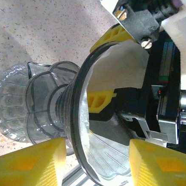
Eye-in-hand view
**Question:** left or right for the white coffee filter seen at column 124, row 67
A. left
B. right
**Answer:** B

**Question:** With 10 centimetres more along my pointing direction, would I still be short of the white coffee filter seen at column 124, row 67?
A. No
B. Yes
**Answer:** A

